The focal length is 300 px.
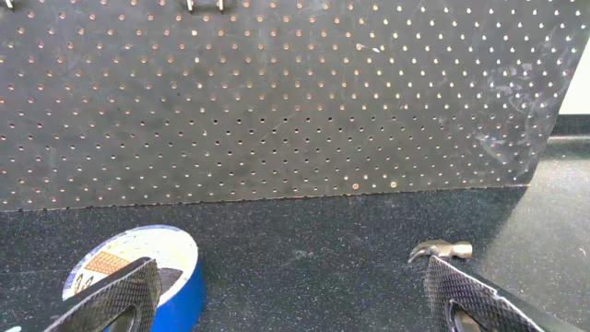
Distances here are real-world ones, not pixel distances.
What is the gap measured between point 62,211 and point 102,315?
0.375 meters

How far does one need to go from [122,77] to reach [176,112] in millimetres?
61

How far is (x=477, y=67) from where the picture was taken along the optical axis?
337 mm

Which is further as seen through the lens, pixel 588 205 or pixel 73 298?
pixel 588 205

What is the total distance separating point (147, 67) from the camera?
0.991 ft

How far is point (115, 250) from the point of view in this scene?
250 millimetres

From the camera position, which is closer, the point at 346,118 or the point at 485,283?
the point at 485,283

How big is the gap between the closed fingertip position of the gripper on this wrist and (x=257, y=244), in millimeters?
226

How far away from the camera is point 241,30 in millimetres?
295

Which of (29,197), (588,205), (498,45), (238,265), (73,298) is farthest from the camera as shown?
(588,205)

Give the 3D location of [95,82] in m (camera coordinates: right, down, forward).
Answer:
(-0.200, -0.088, 0.303)

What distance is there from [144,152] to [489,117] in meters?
0.412

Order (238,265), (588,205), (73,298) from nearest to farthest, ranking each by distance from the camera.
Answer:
(73,298) < (238,265) < (588,205)

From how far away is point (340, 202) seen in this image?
384 mm

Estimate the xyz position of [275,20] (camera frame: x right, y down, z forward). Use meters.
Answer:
(-0.018, -0.145, 0.294)

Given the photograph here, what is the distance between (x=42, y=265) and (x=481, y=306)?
1.201 feet

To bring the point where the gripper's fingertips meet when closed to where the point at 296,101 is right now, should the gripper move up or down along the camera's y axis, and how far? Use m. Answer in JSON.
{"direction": "up", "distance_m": 0.104}

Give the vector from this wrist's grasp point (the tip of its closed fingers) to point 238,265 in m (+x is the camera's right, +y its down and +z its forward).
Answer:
(-0.054, 0.063, 0.194)

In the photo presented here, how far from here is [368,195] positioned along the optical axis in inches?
15.64

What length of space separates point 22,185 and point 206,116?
229 mm

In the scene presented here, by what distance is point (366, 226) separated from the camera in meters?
0.345

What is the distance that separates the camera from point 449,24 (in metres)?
0.312

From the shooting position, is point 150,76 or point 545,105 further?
point 545,105

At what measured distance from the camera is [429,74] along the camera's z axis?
1.096ft

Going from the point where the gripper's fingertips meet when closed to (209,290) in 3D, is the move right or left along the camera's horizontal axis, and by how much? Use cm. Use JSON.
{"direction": "left", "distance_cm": 7.4}

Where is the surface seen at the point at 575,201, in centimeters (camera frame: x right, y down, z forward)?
(37.0, 4.3, 39.3)

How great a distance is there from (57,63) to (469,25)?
1.373 ft
